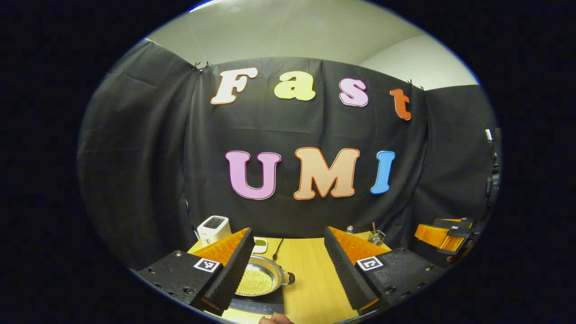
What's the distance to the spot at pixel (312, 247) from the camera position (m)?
0.678 metres
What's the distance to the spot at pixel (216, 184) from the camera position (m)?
0.767 metres
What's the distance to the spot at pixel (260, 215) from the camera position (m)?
0.775 metres
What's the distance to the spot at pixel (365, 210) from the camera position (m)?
0.751 metres
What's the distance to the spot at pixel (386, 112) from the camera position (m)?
0.648 metres
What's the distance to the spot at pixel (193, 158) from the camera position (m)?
0.753 metres
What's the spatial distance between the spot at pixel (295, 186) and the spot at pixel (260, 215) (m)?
0.292 metres
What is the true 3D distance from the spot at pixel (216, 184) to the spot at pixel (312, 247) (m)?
0.697 metres
